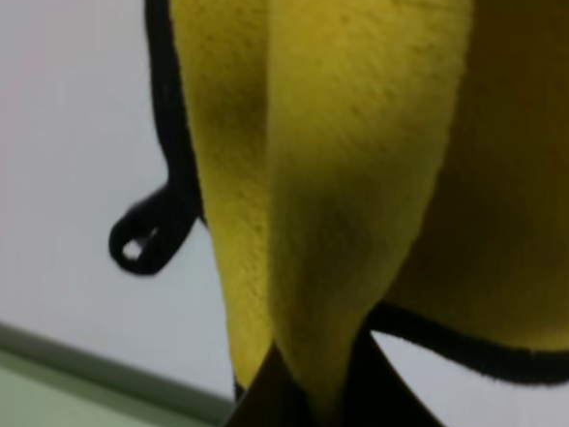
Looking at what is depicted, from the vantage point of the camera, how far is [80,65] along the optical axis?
18.9cm

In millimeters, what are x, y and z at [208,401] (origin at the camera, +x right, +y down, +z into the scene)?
(-29, 73, 228)

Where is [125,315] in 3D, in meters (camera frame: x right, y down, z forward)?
(-0.061, 0.039, 0.227)

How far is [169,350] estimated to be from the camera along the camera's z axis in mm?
225

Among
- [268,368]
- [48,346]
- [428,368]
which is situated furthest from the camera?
[48,346]

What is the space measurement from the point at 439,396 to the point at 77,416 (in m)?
0.16

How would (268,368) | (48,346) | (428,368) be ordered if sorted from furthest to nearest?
(48,346) > (428,368) > (268,368)

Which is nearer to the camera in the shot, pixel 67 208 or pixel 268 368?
pixel 268 368

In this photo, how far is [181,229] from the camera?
0.20 m

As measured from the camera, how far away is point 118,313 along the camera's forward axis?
22.8 cm

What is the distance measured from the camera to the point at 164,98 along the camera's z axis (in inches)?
7.03

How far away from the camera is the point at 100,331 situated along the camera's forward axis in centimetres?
23.7

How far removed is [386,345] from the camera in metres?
0.18

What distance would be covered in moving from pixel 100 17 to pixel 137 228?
0.228ft

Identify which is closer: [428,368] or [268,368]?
[268,368]

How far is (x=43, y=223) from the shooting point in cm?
22.4

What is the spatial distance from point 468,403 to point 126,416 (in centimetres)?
14.2

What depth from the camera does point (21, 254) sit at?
0.24 metres

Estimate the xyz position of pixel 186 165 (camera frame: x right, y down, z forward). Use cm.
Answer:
(-3.1, -1.5, 18.4)

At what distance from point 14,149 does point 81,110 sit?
0.04m

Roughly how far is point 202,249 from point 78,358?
92 mm

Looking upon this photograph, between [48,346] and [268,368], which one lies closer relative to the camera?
[268,368]

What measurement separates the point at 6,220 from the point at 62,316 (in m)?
0.04
